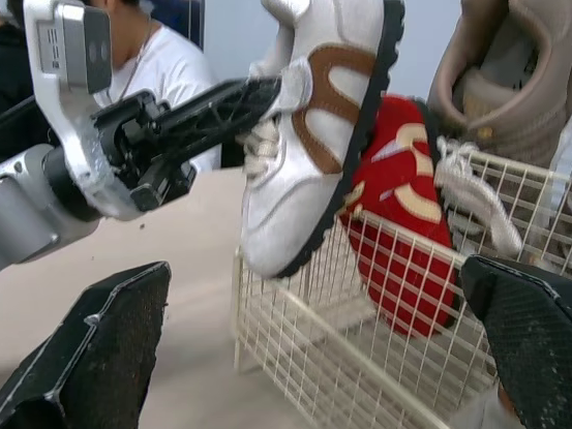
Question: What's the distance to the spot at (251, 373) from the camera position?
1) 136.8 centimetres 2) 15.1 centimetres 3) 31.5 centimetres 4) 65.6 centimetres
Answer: 3)

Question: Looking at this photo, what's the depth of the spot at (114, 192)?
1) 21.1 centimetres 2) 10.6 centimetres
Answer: 1)

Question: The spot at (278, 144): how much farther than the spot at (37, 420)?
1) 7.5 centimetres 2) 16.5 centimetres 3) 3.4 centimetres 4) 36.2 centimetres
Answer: 2)

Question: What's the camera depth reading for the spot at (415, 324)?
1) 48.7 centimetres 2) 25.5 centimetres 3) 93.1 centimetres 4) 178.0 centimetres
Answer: 2)

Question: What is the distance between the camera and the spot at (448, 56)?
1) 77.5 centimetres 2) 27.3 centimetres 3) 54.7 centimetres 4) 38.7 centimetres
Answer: 2)

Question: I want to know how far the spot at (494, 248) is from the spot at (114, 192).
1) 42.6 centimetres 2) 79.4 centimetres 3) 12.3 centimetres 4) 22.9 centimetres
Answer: 4)

